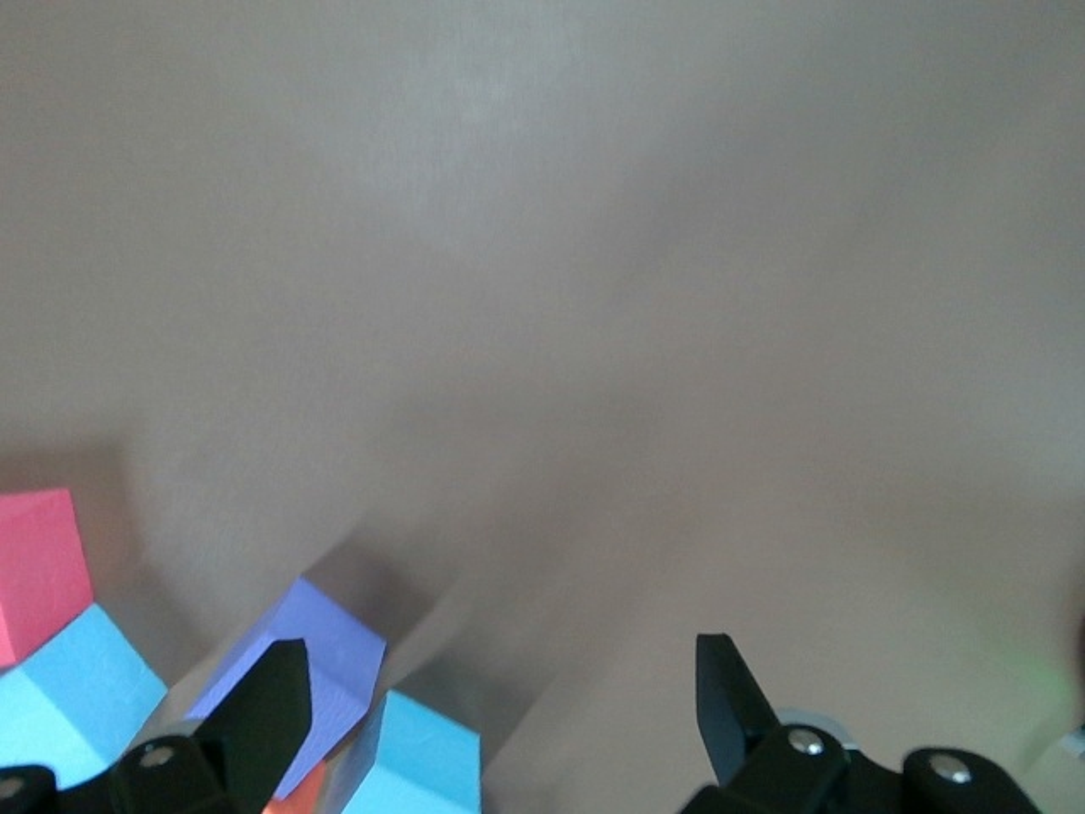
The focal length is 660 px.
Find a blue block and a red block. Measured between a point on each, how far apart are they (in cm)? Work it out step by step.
Blue block: pixel (412, 762), depth ≈ 32.1 cm
Red block: pixel (46, 592), depth ≈ 30.4 cm
Difference in the image plane ≈ 19.0 cm
Depth difference = 32.1 - 30.4 = 1.7 cm
Distance = √(difference in the image plane² + depth difference²) = √(19.0² + 1.7²) = 19.1 cm
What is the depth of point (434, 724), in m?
0.356
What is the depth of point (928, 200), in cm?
34.3
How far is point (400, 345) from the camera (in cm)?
32.7
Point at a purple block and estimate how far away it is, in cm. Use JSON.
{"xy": [344, 648], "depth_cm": 32.0}
